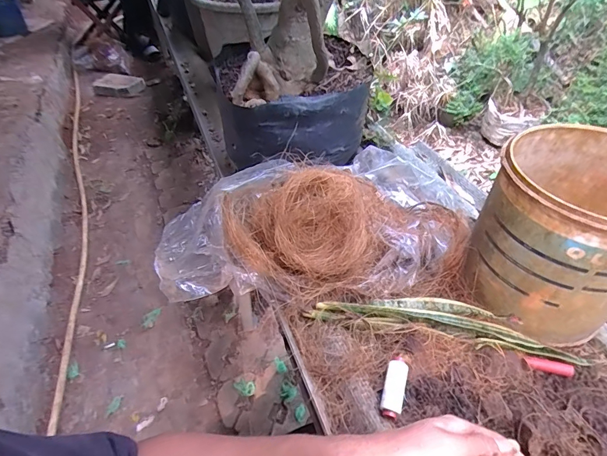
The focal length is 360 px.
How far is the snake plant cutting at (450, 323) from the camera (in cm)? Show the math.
Opposite edges: (311, 310), (592, 363)
Real size ≈ 34.0 cm
Size in the image = sqrt((592 - 311)^2 + (363 - 310)^2) = 286 px
Distance = focal length * real size / size in the image = 360 * 34.0 / 286 = 42.8 cm
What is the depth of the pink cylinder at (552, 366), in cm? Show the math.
Opposite edges: (524, 361), (575, 371)
Real size ≈ 5.7 cm
Size in the image = sqrt((575 - 524)^2 + (371 - 361)^2) = 52 px
Distance = focal length * real size / size in the image = 360 * 5.7 / 52 = 39.5 cm
